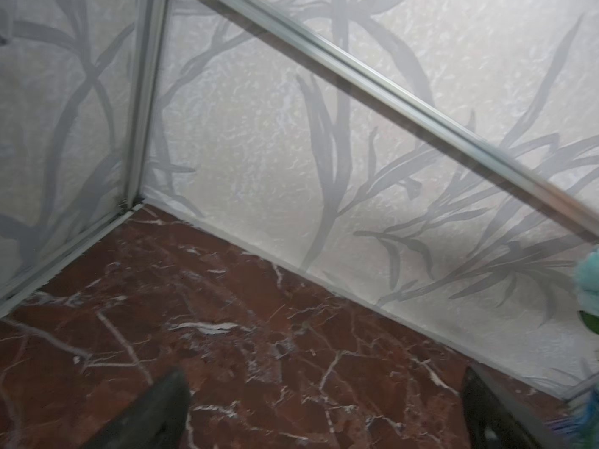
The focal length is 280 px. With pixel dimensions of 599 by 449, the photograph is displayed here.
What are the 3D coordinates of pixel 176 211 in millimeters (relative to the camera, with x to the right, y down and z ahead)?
(-256, -26, 627)

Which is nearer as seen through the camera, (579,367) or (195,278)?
(195,278)

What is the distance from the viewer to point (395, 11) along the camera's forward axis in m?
0.410

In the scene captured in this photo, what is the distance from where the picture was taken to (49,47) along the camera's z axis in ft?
1.153

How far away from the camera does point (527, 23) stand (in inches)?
15.19

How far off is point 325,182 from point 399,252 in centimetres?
22.1

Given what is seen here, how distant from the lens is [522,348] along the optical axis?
68.5cm

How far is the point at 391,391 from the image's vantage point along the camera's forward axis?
50.5 centimetres

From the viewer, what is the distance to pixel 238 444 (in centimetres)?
36.6

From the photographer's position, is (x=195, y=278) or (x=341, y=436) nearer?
(x=341, y=436)

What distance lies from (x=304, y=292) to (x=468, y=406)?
0.520m

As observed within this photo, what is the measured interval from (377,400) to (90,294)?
1.551 feet

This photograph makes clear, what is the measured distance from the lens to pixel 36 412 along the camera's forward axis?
0.322 metres

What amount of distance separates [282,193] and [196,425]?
0.379 m

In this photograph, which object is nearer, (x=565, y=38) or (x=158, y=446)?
(x=158, y=446)

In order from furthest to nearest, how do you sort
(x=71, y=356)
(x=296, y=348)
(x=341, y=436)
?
1. (x=296, y=348)
2. (x=341, y=436)
3. (x=71, y=356)

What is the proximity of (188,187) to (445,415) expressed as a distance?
0.655 meters

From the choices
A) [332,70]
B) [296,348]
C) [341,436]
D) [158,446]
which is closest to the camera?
[158,446]

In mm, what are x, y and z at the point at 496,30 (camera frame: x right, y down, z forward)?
(295, -271, 397)

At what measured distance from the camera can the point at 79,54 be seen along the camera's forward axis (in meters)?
0.389

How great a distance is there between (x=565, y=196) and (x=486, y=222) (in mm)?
129

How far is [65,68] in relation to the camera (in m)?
0.382

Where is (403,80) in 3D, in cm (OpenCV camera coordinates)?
(17.3, -22.2, 45.1)
